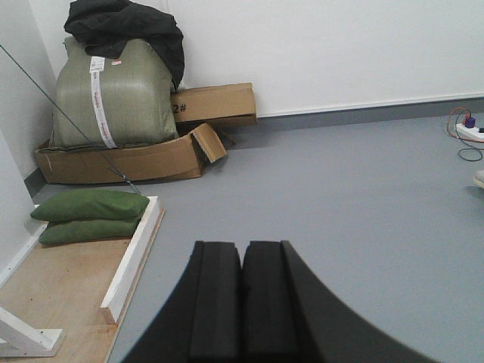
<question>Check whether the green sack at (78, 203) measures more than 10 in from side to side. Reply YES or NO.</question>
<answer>NO</answer>
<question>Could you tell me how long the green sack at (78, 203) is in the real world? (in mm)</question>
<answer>458</answer>
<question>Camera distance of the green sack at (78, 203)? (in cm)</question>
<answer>158.6</answer>
